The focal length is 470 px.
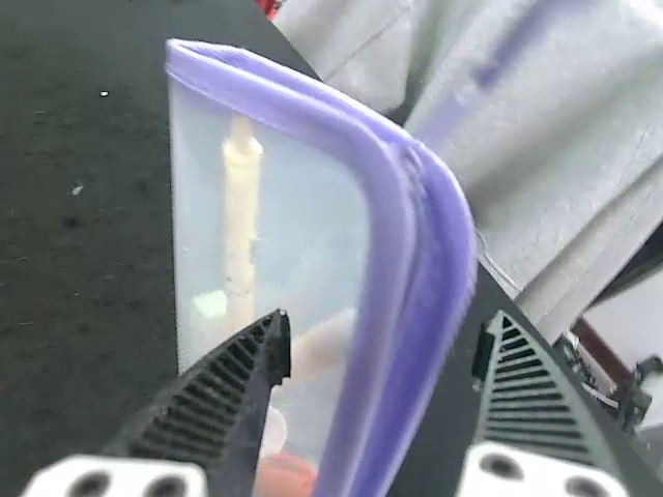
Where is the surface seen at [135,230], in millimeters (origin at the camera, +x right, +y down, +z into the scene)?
(-132, -9, 328)

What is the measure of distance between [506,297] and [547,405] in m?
0.423

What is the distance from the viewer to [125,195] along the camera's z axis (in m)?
0.341

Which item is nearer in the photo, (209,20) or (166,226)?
(166,226)

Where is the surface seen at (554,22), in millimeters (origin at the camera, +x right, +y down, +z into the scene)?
(229, -221, 470)

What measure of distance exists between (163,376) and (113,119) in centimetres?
21.3

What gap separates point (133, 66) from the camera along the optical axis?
417 millimetres

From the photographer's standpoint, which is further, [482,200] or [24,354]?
[482,200]

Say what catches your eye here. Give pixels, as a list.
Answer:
- pouch (281, 207)

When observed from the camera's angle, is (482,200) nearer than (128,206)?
No

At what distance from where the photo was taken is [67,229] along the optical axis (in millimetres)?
307

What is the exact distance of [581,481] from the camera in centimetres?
7.0

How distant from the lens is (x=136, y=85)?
16.02 inches

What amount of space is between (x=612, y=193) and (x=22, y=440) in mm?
585

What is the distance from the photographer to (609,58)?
477 mm

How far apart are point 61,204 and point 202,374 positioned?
0.266 meters

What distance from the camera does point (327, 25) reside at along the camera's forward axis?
58.7 centimetres

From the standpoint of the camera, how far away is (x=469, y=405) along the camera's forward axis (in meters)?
0.377
